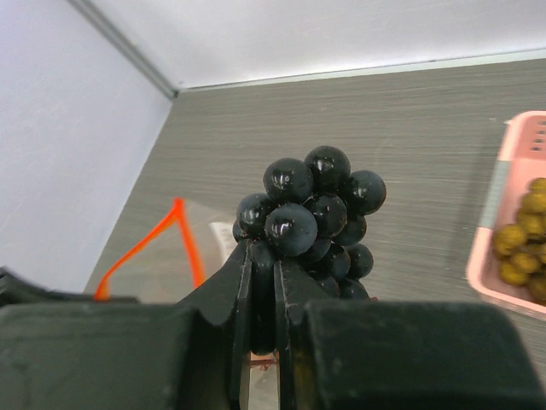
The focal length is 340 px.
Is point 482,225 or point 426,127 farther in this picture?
point 426,127

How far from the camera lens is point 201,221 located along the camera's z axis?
63.3 cm

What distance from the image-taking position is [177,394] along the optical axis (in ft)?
0.113

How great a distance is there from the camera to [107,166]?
2.551 ft

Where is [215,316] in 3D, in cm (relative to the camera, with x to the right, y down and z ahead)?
(-1.1, 2.2, 6.9)

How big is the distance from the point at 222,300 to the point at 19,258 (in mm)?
741

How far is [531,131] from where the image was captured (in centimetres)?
37.5

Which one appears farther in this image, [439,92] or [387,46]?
[387,46]

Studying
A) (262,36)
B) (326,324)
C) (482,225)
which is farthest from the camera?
(262,36)

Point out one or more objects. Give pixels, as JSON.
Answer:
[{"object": "bag", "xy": [163, 257]}]

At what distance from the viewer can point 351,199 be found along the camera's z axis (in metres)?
0.135

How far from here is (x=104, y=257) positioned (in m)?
0.722

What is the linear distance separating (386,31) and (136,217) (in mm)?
601

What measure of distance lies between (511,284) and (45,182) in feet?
2.576

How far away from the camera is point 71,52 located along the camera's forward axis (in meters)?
0.680

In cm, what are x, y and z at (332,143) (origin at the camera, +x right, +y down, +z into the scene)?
(10.8, -11.0, 56.8)

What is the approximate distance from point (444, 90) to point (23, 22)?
74.4 centimetres

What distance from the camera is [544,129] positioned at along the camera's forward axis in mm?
367
